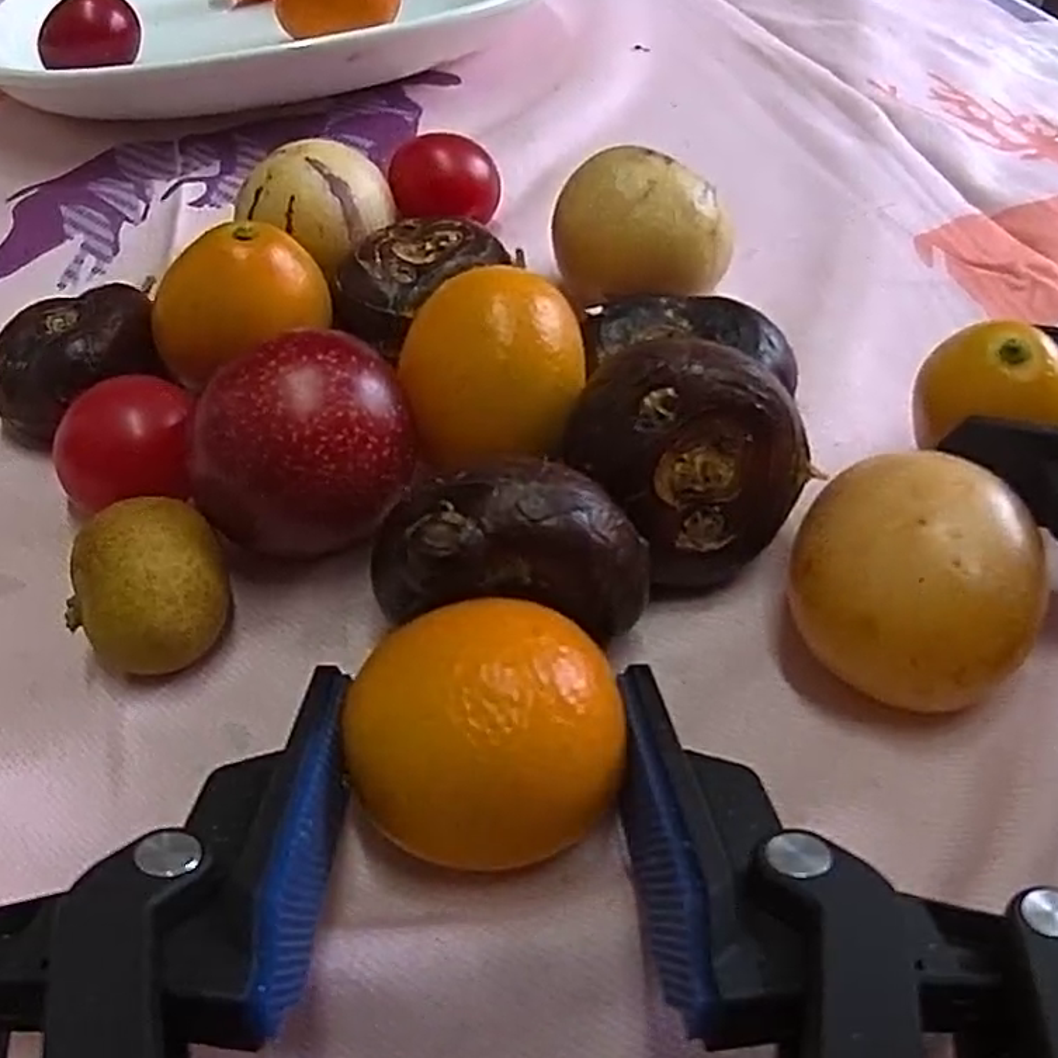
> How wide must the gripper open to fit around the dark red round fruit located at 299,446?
3.7 cm
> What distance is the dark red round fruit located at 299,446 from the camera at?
13.3 cm
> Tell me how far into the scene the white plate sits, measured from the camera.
23.4 cm
